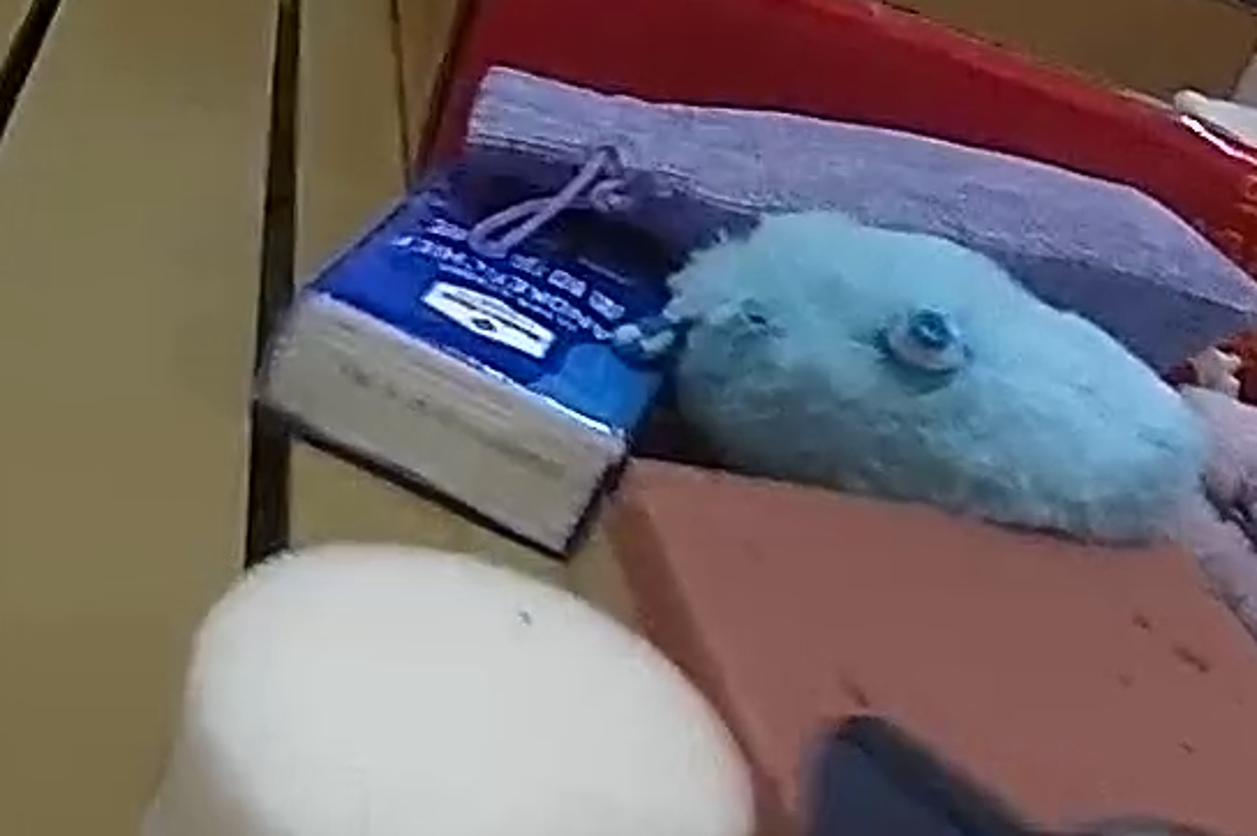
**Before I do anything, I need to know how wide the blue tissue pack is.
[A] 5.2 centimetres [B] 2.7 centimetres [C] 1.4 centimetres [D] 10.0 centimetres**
[A] 5.2 centimetres

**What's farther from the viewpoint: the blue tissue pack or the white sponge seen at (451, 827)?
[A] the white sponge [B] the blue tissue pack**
[B] the blue tissue pack

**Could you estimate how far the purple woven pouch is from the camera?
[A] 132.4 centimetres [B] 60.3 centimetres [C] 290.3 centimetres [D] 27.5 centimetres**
[D] 27.5 centimetres

